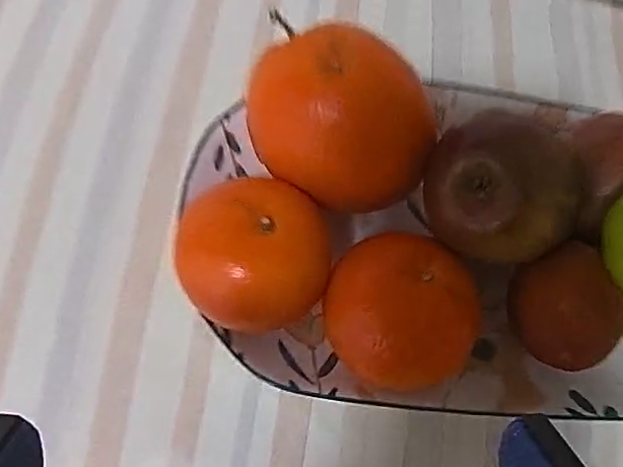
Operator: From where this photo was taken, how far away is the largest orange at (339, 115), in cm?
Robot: 23.5cm or so.
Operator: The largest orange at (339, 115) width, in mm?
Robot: My estimate is 73mm.
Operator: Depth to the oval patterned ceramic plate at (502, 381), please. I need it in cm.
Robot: Roughly 25.9cm from the viewpoint.
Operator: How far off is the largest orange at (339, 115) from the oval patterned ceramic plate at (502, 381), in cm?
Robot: Close to 13.6cm.
